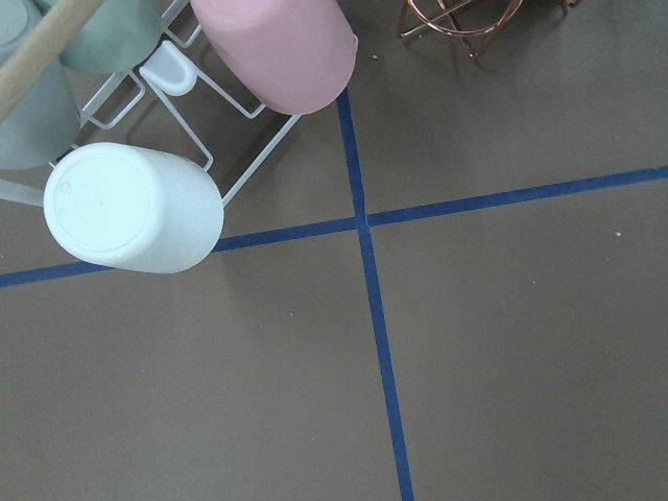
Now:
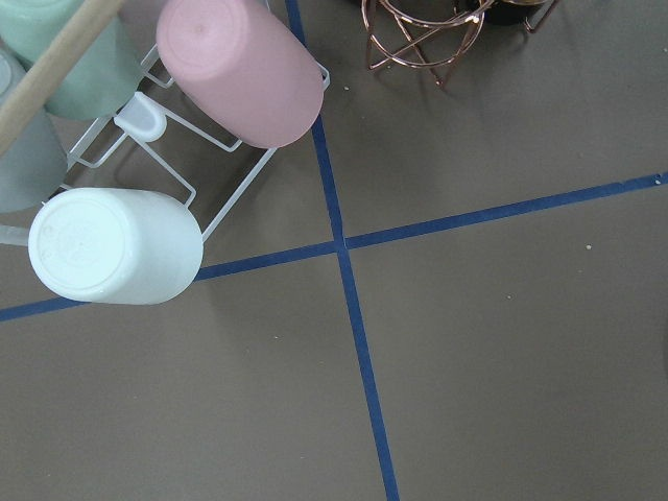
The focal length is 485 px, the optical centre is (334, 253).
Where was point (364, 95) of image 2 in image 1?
[393, 65]
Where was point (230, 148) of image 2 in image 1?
[250, 114]
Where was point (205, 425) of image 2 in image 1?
[214, 401]
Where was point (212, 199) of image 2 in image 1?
[228, 169]
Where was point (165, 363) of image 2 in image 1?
[174, 337]
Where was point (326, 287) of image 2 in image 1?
[345, 264]
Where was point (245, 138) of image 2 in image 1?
[270, 101]
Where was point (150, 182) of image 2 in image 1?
[166, 145]
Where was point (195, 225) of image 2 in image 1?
[216, 192]
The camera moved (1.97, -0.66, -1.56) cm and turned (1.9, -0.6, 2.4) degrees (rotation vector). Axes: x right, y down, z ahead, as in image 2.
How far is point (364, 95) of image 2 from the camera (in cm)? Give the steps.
In image 1: (393, 65)
Lens distortion: small
Without the rotation = (393, 65) rotated by (-1.9, 0.6, -2.4) degrees = (390, 81)
Parallax in x = 390 - 364 = 26 px
Pixels from centre = 390 - 334 = 56 px
Depth = (focal length * move right - pixels from centre * move ahead) / parallax = (485 * 1.97 - 56 * (-1.56)) / 26 = (955.45 - (-87.36)) / 26 = 1042.81 / 26 = 40.1 cm
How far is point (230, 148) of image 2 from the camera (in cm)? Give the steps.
In image 1: (250, 114)
Lens distortion: small
Without the rotation = (250, 114) rotated by (-1.9, 0.6, -2.4) degrees = (251, 135)
Parallax in x = 251 - 230 = 21 px
Pixels from centre = 251 - 334 = -83 px
Depth = (focal length * move right - pixels from centre * move ahead) / parallax = (485 * 1.97 - (-83) * (-1.56)) / 21 = (955.45 - 129.48) / 21 = 825.97 / 21 = 39.3 cm
